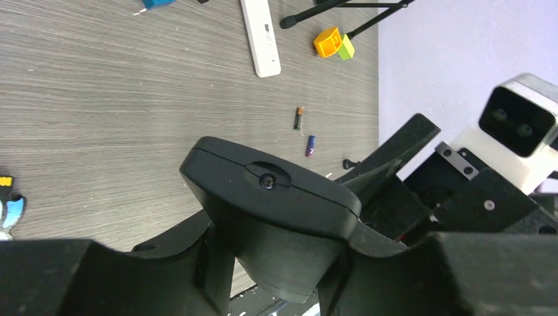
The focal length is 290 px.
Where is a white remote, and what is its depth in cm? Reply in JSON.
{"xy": [256, 12], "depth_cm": 41.7}
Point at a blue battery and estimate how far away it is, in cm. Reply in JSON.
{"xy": [310, 137], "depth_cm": 55.4}
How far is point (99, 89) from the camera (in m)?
0.28
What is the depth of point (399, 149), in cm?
21.8
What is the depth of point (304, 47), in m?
0.54
